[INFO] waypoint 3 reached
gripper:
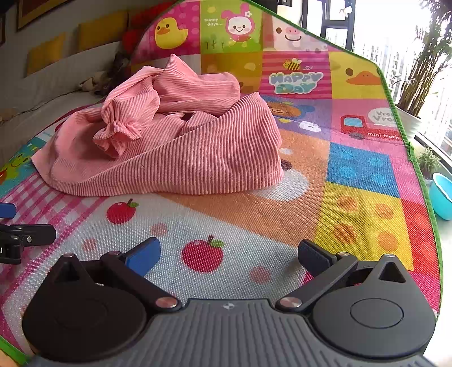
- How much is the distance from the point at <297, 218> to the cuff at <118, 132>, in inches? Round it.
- around 8 inches
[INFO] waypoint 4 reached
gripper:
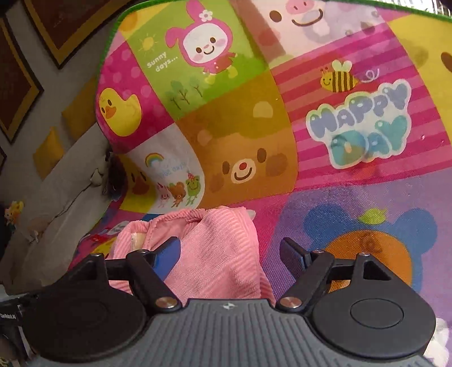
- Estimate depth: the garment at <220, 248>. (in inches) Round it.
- around 6 inches
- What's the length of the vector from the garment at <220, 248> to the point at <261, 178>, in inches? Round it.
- around 7 inches
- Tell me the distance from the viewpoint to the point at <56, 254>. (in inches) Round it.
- around 29 inches
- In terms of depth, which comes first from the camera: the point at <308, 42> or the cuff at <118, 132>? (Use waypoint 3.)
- the cuff at <118, 132>
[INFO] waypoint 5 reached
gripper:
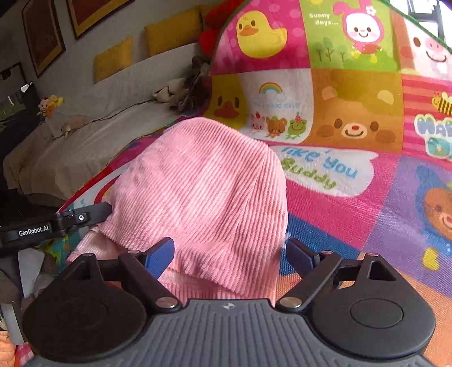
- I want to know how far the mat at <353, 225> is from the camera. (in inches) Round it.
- around 7 inches
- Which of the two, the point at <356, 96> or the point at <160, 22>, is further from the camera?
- the point at <160, 22>
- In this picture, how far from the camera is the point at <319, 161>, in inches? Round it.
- around 10 inches
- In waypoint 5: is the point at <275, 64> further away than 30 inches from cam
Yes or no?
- no
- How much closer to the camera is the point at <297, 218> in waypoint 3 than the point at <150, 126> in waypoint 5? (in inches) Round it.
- 22 inches
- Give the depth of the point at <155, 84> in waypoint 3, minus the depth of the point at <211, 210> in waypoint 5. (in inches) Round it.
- 5 inches
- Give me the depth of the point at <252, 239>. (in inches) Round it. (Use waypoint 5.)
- around 6 inches
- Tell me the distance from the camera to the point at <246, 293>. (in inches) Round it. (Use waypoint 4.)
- around 5 inches
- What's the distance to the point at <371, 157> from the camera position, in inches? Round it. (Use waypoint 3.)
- around 10 inches
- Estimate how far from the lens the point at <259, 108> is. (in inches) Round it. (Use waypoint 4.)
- around 12 inches
